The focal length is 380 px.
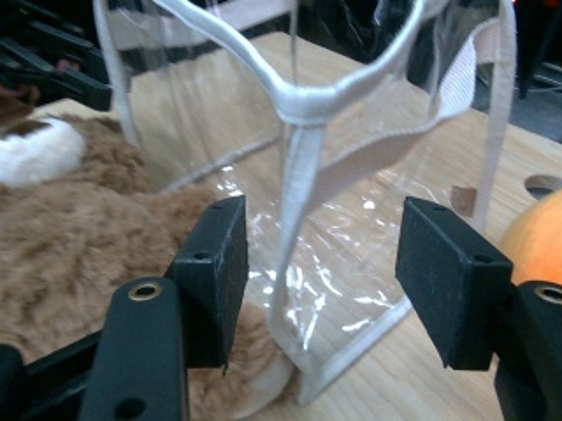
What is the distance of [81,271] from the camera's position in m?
0.199

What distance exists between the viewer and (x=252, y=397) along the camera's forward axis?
0.208 m

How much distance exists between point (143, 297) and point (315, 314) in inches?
9.09

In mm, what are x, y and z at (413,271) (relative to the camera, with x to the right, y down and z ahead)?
(34, 15, 96)

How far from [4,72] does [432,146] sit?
40.6 centimetres

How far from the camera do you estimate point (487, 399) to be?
0.234 m

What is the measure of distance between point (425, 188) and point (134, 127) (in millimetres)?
278

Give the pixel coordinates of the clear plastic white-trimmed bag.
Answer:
(309, 255)

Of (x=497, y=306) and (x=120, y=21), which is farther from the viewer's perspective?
(x=120, y=21)

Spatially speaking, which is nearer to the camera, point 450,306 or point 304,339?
point 450,306

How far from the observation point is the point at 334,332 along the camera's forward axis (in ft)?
0.895

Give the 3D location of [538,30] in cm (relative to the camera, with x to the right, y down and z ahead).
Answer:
(96.4, -67.5, 140.5)

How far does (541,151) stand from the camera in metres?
0.412

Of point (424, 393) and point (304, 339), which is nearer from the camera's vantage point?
point (424, 393)

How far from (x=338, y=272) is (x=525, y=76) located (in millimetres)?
1522

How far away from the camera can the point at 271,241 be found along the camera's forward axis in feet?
1.112

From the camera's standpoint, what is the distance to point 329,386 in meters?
0.246

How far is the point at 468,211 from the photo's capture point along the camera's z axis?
31.5 cm
